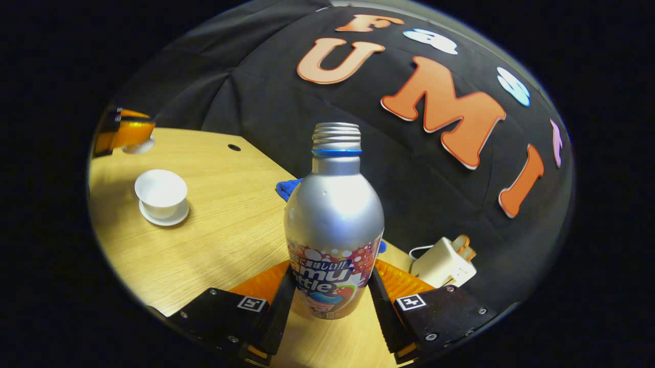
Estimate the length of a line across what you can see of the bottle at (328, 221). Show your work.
Actual size ≈ 5.6 cm
Edges: (284, 221), (383, 221)
Apparent size = 383 - 284 = 99 px
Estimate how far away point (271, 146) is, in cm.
60.0
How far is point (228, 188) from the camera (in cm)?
33.9
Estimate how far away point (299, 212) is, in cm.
8.4
